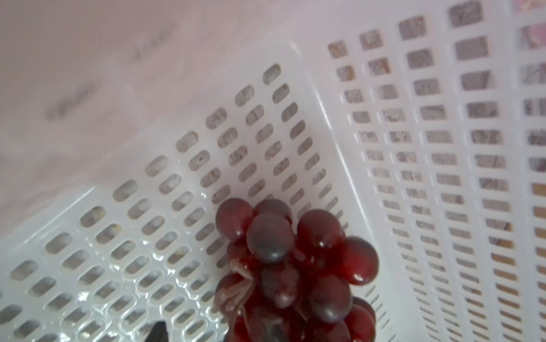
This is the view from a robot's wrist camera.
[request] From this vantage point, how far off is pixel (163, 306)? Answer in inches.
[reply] Around 5.1in.
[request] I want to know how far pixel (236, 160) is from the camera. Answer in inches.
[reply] Estimated at 5.2in.
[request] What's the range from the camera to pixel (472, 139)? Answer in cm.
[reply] Maybe 12.1cm.
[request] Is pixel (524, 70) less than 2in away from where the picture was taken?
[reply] No
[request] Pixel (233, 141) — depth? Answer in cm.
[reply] It's 12.8cm away.
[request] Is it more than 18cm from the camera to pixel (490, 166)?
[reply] No
